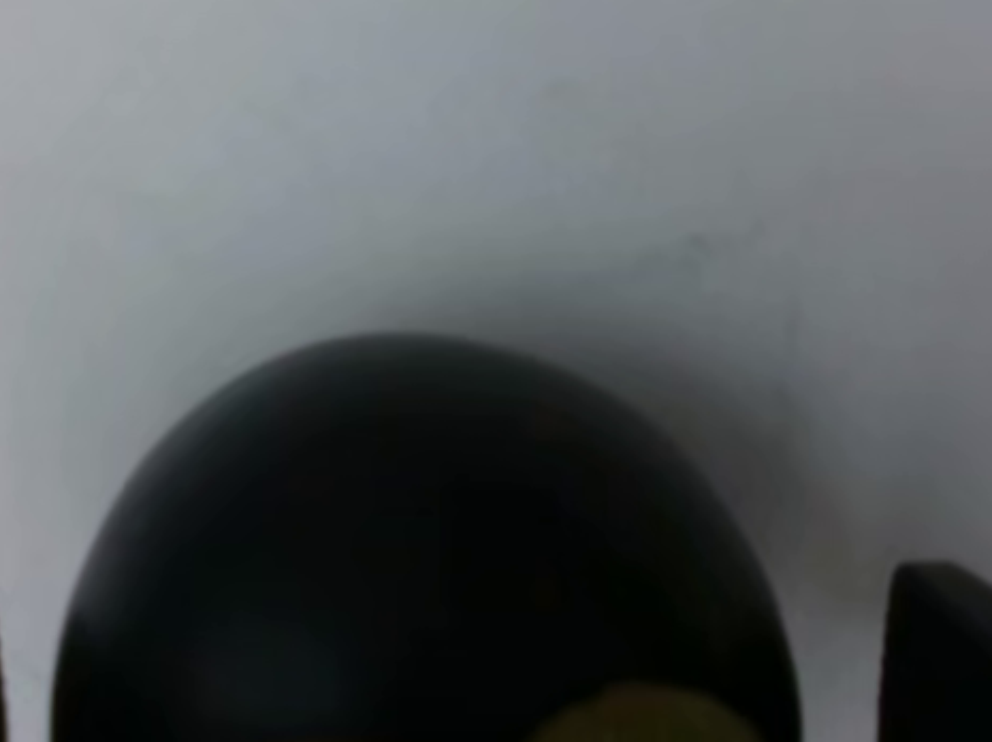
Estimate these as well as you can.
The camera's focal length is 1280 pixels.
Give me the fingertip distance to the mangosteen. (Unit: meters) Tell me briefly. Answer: The Euclidean distance from the gripper fingertips to the mangosteen is 0.031 m.
